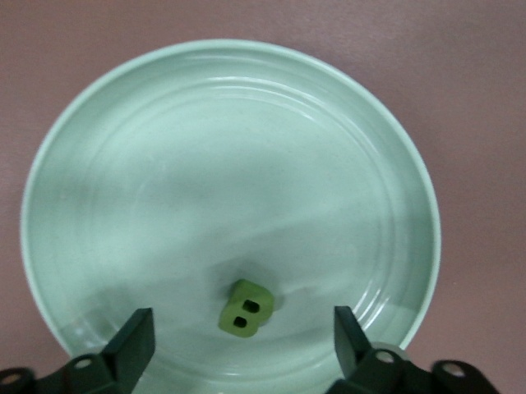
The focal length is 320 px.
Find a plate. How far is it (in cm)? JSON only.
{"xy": [216, 163], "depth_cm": 16.1}
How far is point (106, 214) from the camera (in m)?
0.17
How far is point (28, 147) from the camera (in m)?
0.16
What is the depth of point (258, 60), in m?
0.13
